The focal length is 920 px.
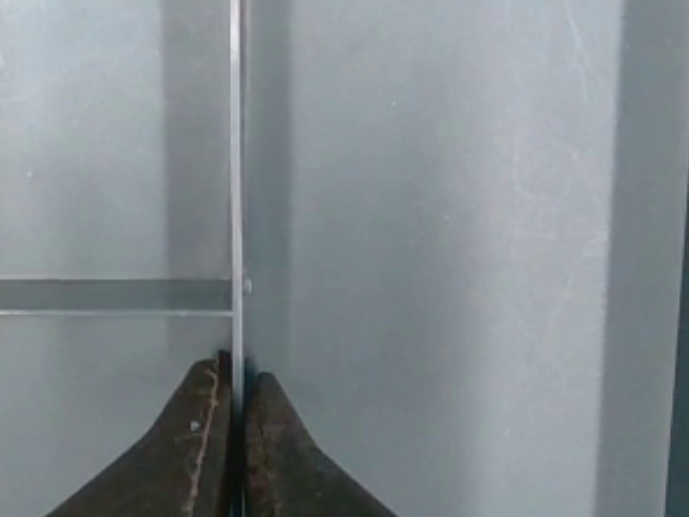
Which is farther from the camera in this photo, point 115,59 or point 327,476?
point 115,59

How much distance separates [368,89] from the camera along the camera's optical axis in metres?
0.163

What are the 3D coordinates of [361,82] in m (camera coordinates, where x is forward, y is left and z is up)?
(0.163, -0.003, 0.031)

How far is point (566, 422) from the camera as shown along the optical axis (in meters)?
0.173

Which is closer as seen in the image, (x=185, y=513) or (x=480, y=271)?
(x=185, y=513)

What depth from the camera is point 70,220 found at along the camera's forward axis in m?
0.163

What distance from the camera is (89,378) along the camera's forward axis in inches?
6.58

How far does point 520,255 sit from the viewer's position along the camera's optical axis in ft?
0.554

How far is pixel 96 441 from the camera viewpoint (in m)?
0.169

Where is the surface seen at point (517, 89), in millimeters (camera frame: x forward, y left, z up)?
(165, -30, 30)

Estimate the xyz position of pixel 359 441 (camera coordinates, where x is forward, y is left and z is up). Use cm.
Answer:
(17.1, -0.3, -3.4)

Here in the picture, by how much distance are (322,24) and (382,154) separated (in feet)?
0.083

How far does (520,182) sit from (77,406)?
9.1 centimetres

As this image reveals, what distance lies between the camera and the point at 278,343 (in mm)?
165

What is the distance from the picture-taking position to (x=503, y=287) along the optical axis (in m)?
0.170

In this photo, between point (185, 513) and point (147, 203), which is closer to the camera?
point (185, 513)

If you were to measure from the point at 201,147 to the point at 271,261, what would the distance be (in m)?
0.024

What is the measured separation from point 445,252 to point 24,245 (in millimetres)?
77

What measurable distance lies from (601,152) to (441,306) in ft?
0.128

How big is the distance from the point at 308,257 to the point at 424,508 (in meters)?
0.054

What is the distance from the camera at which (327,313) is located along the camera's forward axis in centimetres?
16.6
